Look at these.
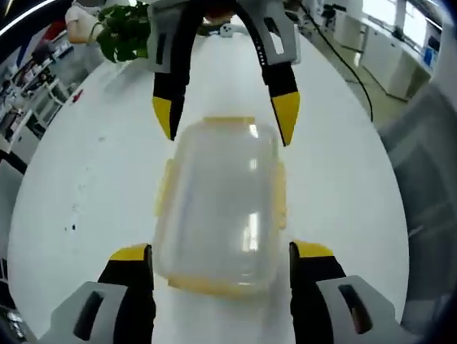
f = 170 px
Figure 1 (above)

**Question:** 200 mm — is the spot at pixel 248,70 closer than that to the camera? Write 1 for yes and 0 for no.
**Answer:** 0

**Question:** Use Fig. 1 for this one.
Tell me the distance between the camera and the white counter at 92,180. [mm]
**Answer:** 264 mm

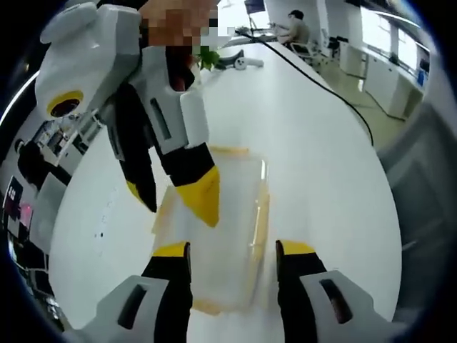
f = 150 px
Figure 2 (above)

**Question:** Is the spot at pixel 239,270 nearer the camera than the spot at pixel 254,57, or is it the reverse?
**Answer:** The spot at pixel 239,270

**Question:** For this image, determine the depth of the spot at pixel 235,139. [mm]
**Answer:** 301 mm

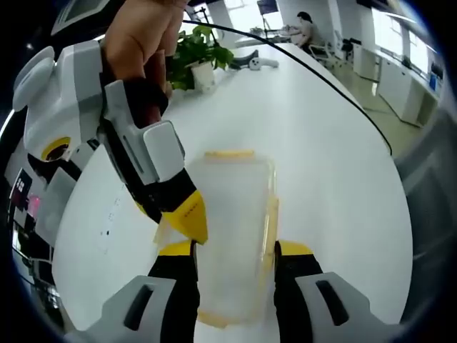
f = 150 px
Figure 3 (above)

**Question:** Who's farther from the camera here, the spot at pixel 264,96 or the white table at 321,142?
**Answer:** The spot at pixel 264,96

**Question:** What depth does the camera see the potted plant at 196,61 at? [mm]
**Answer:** 425 mm

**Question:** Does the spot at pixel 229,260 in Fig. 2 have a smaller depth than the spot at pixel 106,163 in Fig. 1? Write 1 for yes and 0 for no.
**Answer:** 1

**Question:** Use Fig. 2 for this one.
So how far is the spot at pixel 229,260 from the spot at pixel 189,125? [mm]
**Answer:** 173 mm

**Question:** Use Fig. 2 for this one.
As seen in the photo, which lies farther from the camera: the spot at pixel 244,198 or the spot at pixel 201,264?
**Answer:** The spot at pixel 244,198

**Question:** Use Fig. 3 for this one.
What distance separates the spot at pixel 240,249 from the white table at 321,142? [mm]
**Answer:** 227 mm

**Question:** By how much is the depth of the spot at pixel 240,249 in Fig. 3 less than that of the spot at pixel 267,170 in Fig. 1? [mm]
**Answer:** 60 mm

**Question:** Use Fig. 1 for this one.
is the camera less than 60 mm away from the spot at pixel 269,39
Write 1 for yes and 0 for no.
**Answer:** 0

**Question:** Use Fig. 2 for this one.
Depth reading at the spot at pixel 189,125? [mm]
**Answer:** 74 mm

